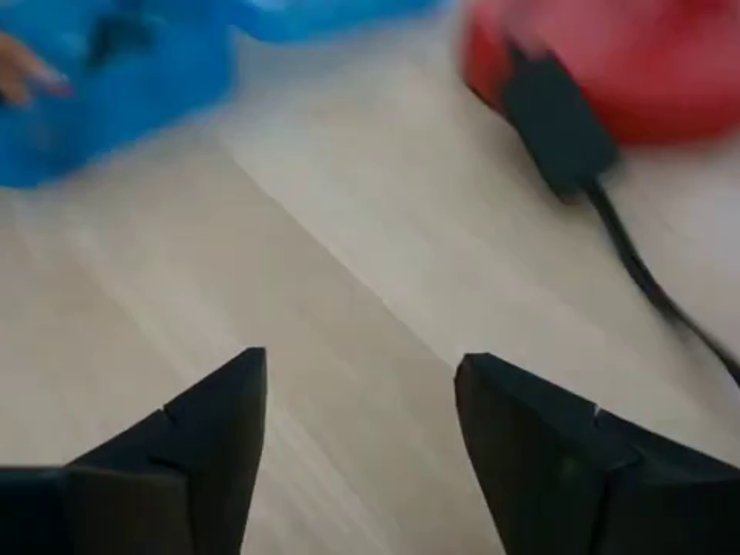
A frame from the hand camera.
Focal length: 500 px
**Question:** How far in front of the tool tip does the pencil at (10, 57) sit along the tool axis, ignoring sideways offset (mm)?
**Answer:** 192 mm

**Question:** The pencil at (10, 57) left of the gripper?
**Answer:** yep

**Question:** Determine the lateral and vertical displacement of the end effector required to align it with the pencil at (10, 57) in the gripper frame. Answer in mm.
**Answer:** left by 173 mm; up by 74 mm

